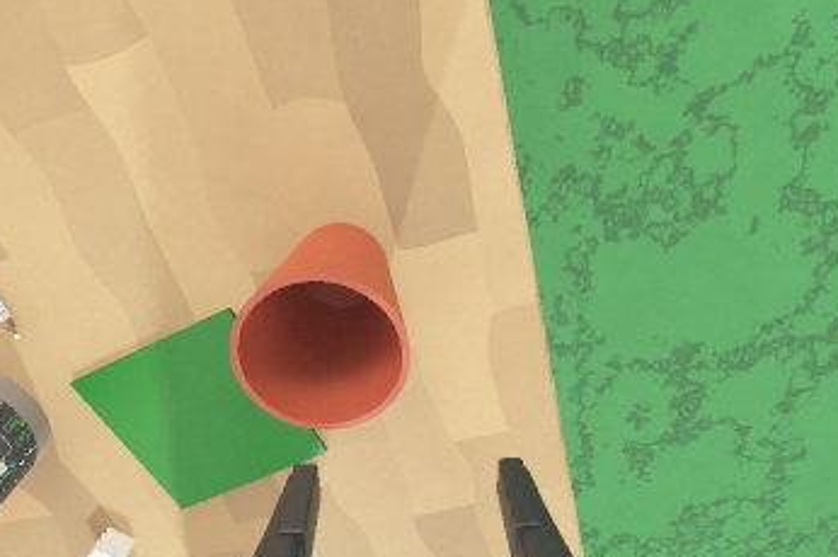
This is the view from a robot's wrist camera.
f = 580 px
> Does the ray from the fingers go within 3 cm of the cup at pixel [323, 332]? Return a boolean.
False
> Tell me which way, left or right, the TCP should go for the block at pixel [110, 553].
left
> In the wrist camera's image, what's the vertical gap between the block at pixel [110, 553] and the gripper's pointing direction in centimetres? Positive means down.
19.1
> Robot, how far forward along the tool axis is the cup at pixel [323, 332] from your fingertips in centimetres?
13.6
> In which direction and by how much should the end effector translate sideways to align with the tile at pixel [194, 415] in centimetres? Use signs: + is right.
-12.0
